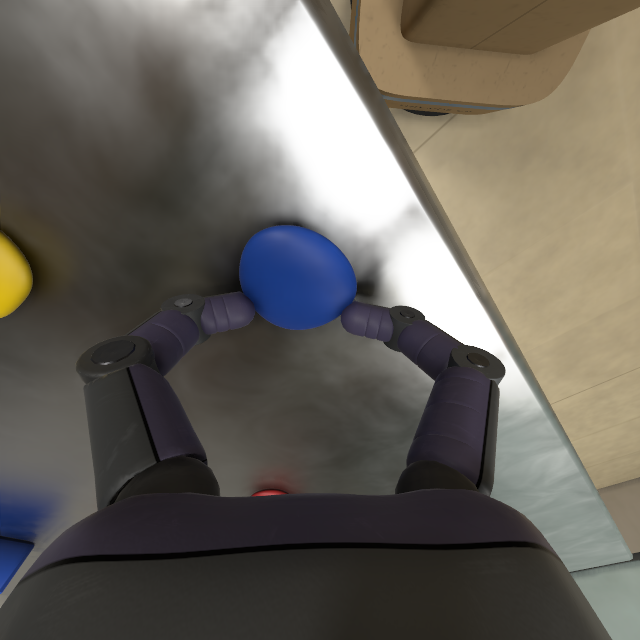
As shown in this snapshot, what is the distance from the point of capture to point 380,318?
0.112 meters

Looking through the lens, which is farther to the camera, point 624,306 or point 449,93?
point 624,306

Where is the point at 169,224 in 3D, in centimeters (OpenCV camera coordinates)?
(-6.8, -4.3, 11.2)

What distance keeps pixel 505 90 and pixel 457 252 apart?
30.66 inches

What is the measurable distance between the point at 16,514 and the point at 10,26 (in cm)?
43.4

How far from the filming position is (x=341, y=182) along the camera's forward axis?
4.13 inches

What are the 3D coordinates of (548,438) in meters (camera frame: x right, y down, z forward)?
(0.209, 0.108, 0.226)

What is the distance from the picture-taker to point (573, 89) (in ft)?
2.426

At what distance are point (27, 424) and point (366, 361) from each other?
0.847ft

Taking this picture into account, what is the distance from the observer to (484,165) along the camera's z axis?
2.758 ft

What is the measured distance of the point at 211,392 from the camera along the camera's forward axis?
0.175m

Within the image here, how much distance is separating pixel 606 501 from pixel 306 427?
376.6 centimetres

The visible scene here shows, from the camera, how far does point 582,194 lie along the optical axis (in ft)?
2.963

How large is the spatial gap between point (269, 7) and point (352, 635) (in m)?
0.141

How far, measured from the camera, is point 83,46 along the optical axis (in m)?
0.080

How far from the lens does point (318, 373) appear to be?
16.8 cm

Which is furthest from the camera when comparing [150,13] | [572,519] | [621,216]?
[621,216]

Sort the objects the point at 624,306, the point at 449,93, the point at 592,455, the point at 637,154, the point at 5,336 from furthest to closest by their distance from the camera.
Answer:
1. the point at 592,455
2. the point at 624,306
3. the point at 637,154
4. the point at 449,93
5. the point at 5,336

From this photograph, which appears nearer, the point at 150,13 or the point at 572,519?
the point at 150,13

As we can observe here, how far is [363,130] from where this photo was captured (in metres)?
0.095

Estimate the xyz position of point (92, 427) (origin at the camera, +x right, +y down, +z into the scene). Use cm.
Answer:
(-5.6, 2.6, 6.1)

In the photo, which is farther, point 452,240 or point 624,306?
point 624,306
